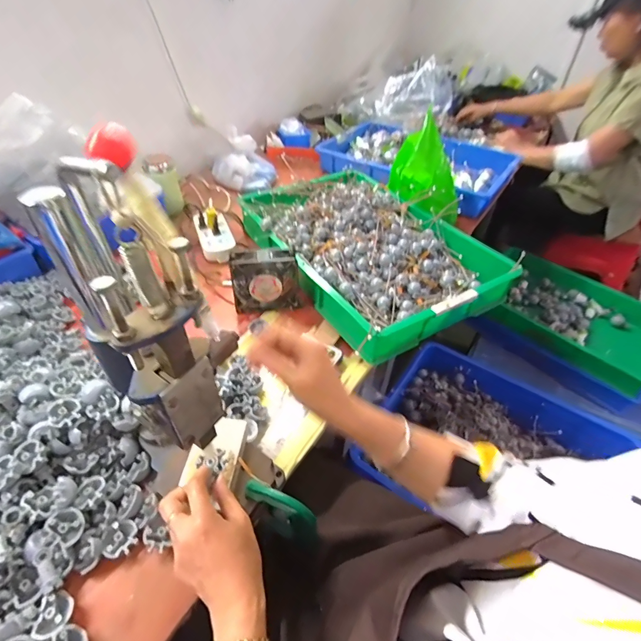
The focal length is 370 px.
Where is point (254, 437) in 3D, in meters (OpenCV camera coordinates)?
(-0.094, 0.167, 0.525)

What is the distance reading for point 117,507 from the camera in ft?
1.454

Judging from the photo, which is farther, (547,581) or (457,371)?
(457,371)

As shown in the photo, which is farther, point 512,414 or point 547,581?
point 512,414

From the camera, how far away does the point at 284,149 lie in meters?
1.326

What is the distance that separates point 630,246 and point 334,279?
2.153 m

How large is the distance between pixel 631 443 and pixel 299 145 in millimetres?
1454

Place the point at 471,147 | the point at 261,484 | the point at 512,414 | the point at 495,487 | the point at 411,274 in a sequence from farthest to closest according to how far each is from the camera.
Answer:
the point at 471,147
the point at 512,414
the point at 411,274
the point at 261,484
the point at 495,487

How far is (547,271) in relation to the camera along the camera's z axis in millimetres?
1578

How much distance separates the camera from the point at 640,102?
5.276 ft

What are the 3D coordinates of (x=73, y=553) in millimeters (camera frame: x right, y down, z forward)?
(-267, 251, 395)

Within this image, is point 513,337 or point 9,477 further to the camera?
point 513,337

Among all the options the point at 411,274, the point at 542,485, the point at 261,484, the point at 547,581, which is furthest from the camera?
the point at 411,274

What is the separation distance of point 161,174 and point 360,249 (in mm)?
598

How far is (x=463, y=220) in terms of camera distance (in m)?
1.117

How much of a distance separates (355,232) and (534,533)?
627 mm

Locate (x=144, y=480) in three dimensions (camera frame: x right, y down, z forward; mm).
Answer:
(-224, 204, 468)

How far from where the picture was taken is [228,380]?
0.544 meters

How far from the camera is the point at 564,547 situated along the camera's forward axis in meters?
0.248

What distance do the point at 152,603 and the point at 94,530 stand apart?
0.101 metres

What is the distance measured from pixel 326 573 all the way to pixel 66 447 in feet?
1.225

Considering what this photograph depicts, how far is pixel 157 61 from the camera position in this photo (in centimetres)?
106.9

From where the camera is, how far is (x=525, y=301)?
4.759 feet
